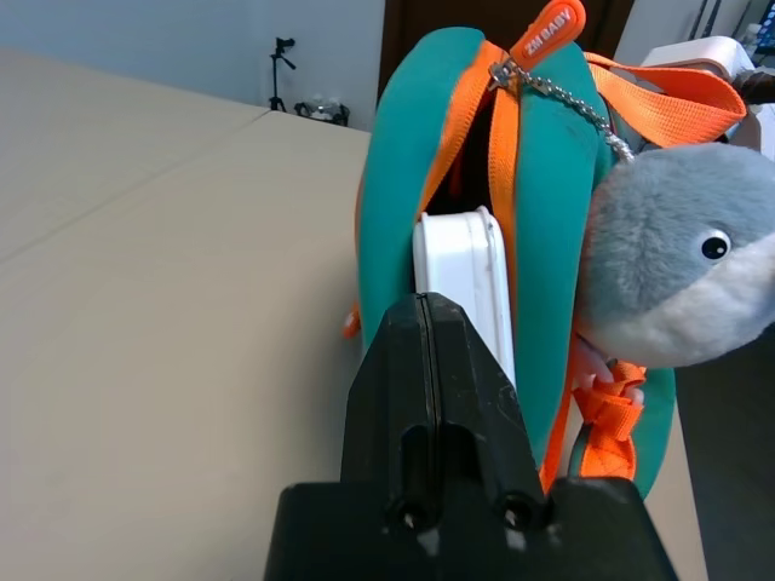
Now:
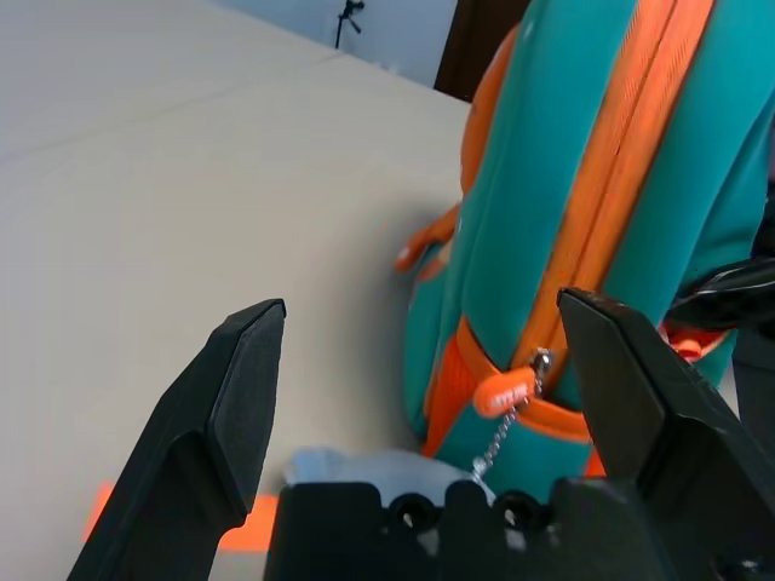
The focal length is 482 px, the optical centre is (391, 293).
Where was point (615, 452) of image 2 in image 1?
on the gripper
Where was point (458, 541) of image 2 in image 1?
on the gripper
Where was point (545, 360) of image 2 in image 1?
hidden
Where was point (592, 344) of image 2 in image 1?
on the gripper
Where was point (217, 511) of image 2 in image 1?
on the gripper
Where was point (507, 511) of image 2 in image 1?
on the gripper
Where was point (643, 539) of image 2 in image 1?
on the gripper
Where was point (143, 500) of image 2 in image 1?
on the gripper
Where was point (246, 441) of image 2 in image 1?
on the gripper
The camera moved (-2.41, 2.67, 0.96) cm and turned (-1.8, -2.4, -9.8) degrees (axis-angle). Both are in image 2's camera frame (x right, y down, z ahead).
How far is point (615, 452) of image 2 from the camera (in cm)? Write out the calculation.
Same point in image 1: it moves with the camera, so can't triangulate
Estimated depth ≈ 9.4 cm
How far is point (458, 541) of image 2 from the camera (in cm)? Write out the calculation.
Same point in image 1: it moves with the camera, so can't triangulate
Estimated depth ≈ 6.2 cm
